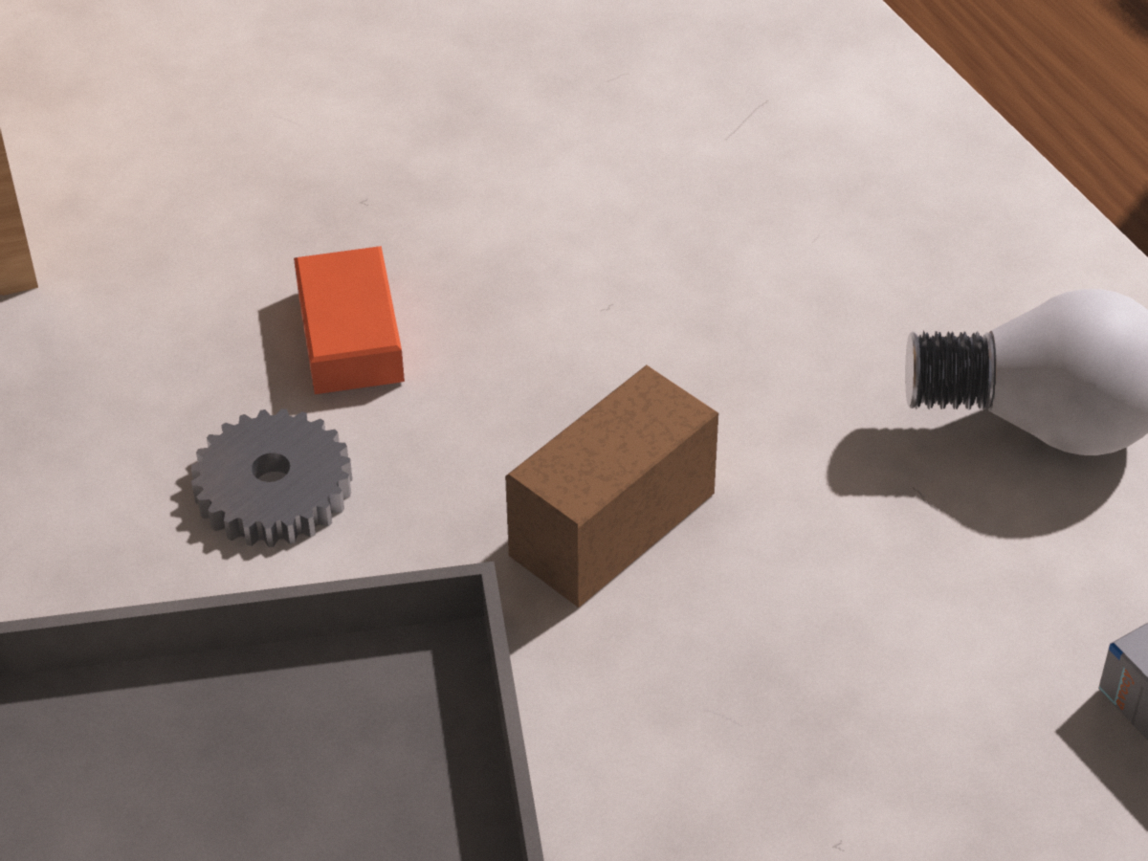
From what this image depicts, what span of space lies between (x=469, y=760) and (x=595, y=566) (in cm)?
7.4

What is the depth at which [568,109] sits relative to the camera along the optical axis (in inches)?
36.06

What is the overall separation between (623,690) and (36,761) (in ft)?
0.57

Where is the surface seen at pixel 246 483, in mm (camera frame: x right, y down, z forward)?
(-105, 17, 781)

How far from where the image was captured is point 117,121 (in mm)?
913

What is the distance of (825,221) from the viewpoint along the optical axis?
874 mm

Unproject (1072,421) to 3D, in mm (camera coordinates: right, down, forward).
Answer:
(157, -3, 768)

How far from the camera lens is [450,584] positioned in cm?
73.9

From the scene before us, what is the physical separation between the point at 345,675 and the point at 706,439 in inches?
5.25

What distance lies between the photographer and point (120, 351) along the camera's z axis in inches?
32.82

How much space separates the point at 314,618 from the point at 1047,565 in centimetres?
22.9

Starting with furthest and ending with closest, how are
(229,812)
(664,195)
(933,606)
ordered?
(664,195) → (933,606) → (229,812)

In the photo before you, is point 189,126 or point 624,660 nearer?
point 624,660

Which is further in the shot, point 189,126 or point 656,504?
point 189,126

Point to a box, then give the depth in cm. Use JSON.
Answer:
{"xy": [611, 484], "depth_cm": 73.9}

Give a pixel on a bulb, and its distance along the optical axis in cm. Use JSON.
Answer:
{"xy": [1047, 371], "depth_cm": 76.7}

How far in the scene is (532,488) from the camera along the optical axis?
73.8cm

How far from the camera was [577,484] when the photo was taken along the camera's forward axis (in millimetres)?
739

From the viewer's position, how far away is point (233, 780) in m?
0.71
